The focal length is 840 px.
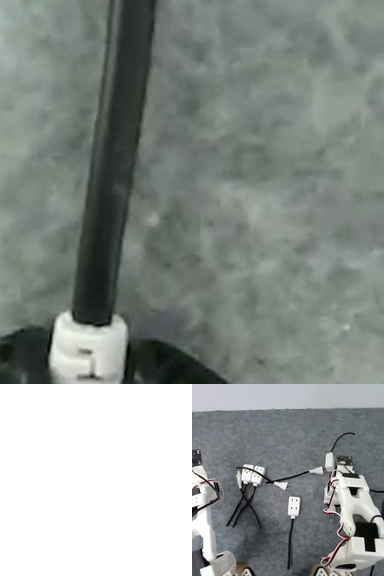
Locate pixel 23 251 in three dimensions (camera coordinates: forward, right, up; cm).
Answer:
(12.3, -2.5, -0.9)

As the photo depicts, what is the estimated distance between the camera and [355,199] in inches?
4.84

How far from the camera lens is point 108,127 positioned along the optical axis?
0.372 ft

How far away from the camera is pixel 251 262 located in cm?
12.6

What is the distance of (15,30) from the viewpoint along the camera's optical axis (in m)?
0.112

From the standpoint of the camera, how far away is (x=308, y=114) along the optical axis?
0.388ft

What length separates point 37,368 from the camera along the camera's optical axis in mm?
115

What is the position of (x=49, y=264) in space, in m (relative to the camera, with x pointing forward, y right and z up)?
(0.124, -0.021, -0.011)

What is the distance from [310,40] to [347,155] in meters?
0.017

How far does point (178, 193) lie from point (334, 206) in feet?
0.073

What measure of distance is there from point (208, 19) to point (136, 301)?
0.141 feet

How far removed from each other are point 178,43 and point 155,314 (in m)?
0.041

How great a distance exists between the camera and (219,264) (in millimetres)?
125

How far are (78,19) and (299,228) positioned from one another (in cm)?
4.3

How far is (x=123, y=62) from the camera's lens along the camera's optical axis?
111mm

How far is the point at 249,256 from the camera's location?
125 millimetres

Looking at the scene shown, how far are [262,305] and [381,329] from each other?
1.8 cm

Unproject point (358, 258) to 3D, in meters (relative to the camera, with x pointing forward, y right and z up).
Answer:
(0.126, 0.024, -0.010)
